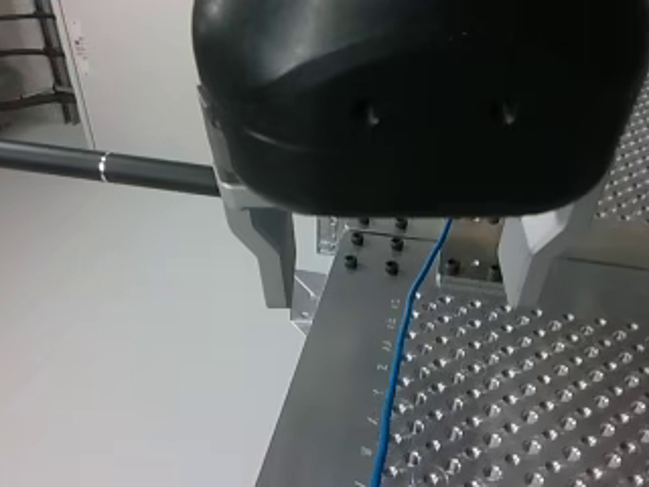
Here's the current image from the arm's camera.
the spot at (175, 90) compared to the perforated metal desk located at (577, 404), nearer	the perforated metal desk located at (577, 404)
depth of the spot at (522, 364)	36.4 centimeters
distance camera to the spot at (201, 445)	111.9 centimeters
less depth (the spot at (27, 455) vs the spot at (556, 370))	the spot at (556, 370)
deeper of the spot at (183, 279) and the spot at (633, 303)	the spot at (183, 279)
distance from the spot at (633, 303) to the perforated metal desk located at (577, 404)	11.3 centimeters
